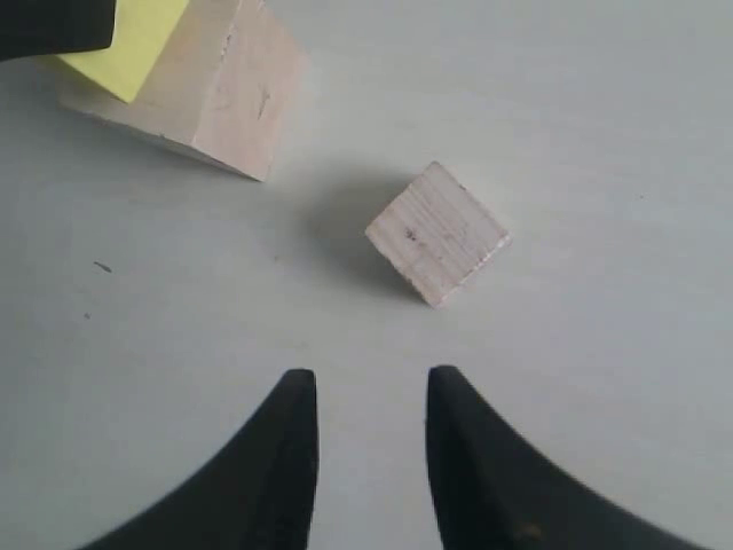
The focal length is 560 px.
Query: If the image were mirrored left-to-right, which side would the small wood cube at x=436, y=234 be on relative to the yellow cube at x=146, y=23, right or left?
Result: left
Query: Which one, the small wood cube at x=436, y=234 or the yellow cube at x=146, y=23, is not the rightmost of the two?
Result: the yellow cube
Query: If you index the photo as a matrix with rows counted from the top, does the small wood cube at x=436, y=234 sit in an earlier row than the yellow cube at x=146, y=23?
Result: no
